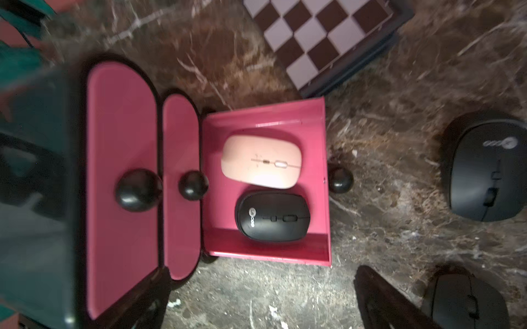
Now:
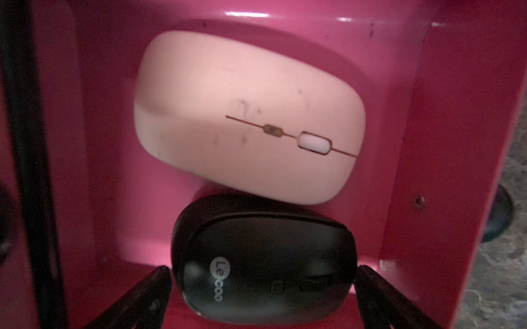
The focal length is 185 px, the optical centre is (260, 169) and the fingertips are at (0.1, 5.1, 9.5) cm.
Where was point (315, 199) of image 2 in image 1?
[284, 185]
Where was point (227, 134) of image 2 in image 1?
[252, 165]
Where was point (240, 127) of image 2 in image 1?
[255, 162]
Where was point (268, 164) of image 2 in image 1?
[266, 173]
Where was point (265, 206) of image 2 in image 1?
[267, 189]
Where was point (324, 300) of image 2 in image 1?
[296, 228]
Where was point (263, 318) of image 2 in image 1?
[270, 234]
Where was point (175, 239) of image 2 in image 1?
[236, 207]
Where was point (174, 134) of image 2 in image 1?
[235, 167]
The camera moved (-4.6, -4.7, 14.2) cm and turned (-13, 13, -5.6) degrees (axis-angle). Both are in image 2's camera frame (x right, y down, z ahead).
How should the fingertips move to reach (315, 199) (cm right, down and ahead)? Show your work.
Same point in image 1: (284, 185)
Lens distortion: small
With the camera's turn undone = (284, 185) rotated by (13, -13, 5.6) degrees = (242, 143)
Disparity in x = 242 - 315 = -73 px
Pixels from centre = 242 - 260 = -18 px
Depth = (focal length × move right - pixels from centre × move ahead) / disparity = (185 × (-4.6) - (-18) × 14.2) / (-73) = (-851 - (-255.6)) / (-73) = -595.4 / (-73) = 8.2 cm
Right of the camera = (x - centre x) × depth / focal length = (315 - 260) × 8.2 / 185 = 2.4 cm
Down from the camera = (y - centre y) × depth / focal length = (199 - 169) × 8.2 / 185 = 1.3 cm
Offset = (right, down, depth) - fingertips = (2.4, 1.3, 8.2) - (0.1, 5.1, 9.5) = (2.3, -3.8, -1.3) cm
If I closed now, would that point be between the fingertips? no
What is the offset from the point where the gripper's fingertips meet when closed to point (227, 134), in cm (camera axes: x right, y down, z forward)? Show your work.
Same point in image 1: (252, 165)
Lens distortion: small
With the camera's turn undone = (252, 165) rotated by (13, -13, 5.6) degrees = (210, 118)
Disparity in x = 210 - 227 = -17 px
Pixels from centre = 210 - 260 = -50 px
Depth = (focal length × move right - pixels from centre × move ahead) / disparity = (185 × (-4.6) - (-50) × 14.2) / (-17) = (-851 - (-710)) / (-17) = -141 / (-17) = 8.3 cm
Right of the camera = (x - centre x) × depth / focal length = (227 - 260) × 8.3 / 185 = -1.5 cm
Down from the camera = (y - centre y) × depth / focal length = (134 - 169) × 8.3 / 185 = -1.6 cm
Offset = (right, down, depth) - fingertips = (-1.5, -1.6, 8.3) - (0.1, 5.1, 9.5) = (-1.6, -6.7, -1.2) cm
If I closed now, would that point be between the fingertips? no
